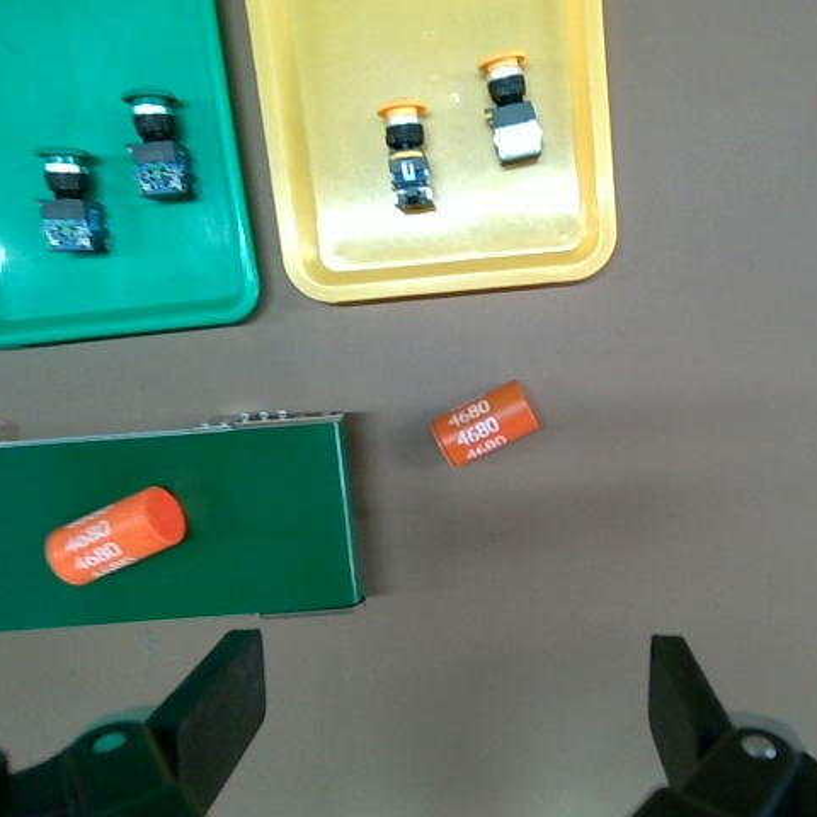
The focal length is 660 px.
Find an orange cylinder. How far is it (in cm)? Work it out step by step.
Pixel: (145, 523)
Opposite edges: (50, 565), (181, 507)
Apparent span = sqrt((181 - 50)^2 + (565 - 507)^2) = 143 px
Physical span: about 10.1 cm
Distance = focal length * physical span / apparent span = 660 * 10.1 / 143 = 46.6 cm
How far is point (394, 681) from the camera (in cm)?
61.1
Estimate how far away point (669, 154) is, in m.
0.537
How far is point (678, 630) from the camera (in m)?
0.608
